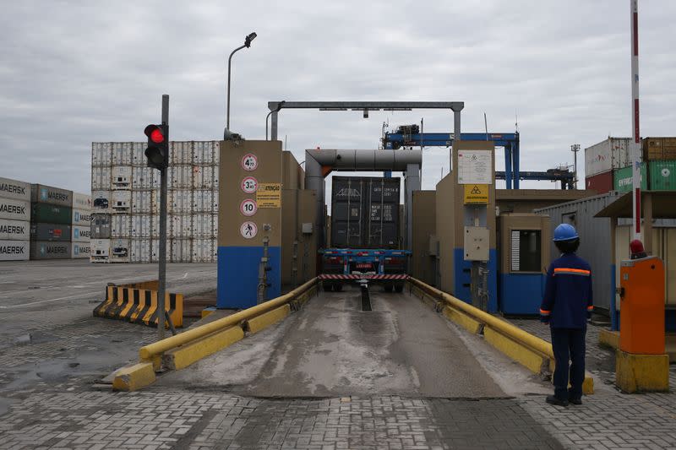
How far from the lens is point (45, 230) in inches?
2183

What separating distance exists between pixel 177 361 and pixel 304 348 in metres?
2.02

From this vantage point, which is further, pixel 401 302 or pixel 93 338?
pixel 401 302

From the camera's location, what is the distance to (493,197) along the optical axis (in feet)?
39.6

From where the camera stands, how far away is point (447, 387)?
19.1 ft

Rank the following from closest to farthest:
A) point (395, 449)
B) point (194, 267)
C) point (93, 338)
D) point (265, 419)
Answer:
point (395, 449) < point (265, 419) < point (93, 338) < point (194, 267)

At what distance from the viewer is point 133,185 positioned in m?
42.7

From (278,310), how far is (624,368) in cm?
631

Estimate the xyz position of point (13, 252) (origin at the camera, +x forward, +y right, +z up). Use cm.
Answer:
(5075, -3188, -274)

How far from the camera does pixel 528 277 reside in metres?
12.0

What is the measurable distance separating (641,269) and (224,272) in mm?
8599

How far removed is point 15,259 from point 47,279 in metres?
31.6

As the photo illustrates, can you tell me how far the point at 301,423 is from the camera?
4.69 metres

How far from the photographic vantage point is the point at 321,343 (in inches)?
323

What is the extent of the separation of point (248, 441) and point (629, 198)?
6079mm

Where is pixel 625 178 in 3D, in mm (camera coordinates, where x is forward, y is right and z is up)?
(25641, 14301, 2310)

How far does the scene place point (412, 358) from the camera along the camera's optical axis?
720cm

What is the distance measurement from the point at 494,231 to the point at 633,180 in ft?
18.6

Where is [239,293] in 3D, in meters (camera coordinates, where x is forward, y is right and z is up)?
(11.87, -2.26, -1.57)

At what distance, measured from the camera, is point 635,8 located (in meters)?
6.39

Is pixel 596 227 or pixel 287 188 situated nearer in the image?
pixel 596 227

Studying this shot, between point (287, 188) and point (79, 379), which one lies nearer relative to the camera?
point (79, 379)

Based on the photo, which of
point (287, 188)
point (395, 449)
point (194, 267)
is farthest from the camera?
point (194, 267)
